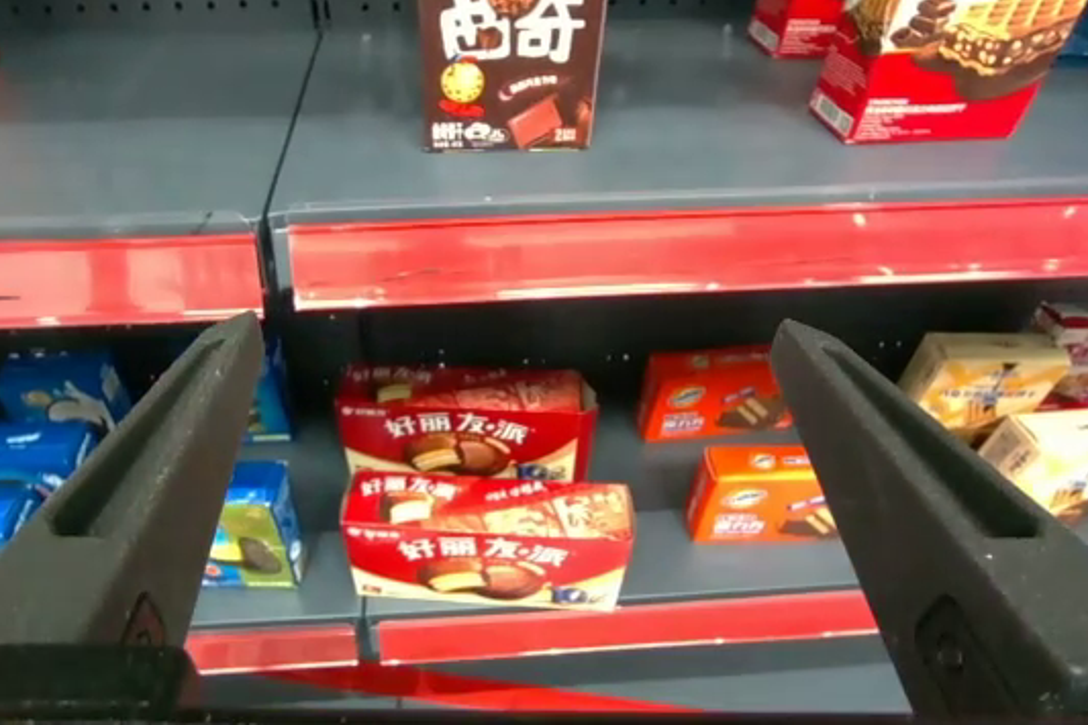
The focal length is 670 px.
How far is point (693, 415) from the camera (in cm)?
73.8
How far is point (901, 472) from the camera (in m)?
0.09
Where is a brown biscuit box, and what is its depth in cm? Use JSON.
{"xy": [511, 39], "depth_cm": 33.2}
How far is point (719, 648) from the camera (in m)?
0.69
